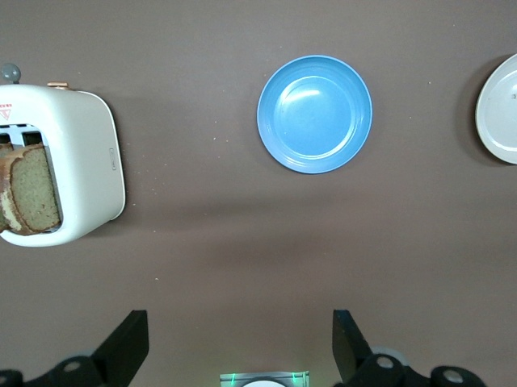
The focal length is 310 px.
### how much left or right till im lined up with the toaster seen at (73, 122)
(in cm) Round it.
left 25 centimetres

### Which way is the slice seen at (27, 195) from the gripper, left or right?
left

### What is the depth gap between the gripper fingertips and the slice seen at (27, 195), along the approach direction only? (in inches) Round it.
9 inches

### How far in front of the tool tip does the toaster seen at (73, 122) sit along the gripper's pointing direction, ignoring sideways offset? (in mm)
282 millimetres

